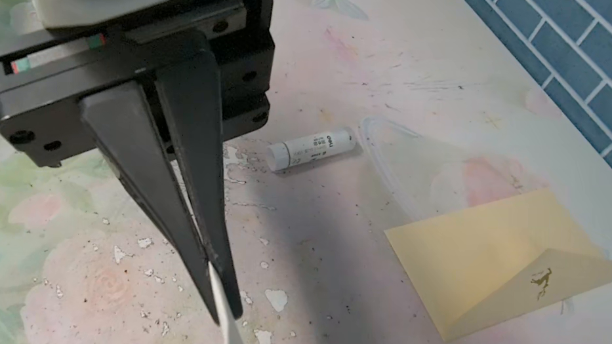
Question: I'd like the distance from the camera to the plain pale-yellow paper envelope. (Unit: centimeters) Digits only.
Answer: 43.9

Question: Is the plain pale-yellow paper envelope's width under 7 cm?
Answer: No.

